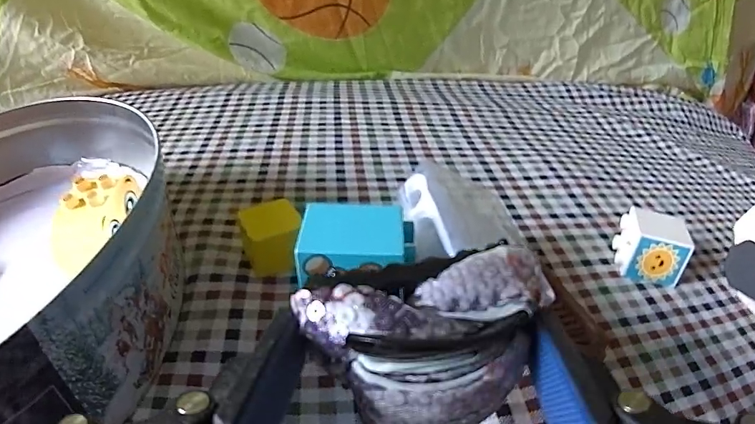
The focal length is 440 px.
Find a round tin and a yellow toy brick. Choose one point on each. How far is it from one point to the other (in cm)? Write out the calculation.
Round tin: pixel (98, 363), depth: about 11.2 cm
Yellow toy brick: pixel (269, 227), depth: about 20.6 cm
Difference in the image plane: about 5.5 cm
Depth difference = 20.6 - 11.2 = 9.4 cm
Straight-line distance = sqrt(difference in the image plane^2 + depth difference^2) = sqrt(5.5^2 + 9.4^2) = 10.9 cm
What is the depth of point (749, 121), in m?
0.621
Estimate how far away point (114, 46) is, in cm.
37.2
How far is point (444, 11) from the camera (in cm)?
45.0
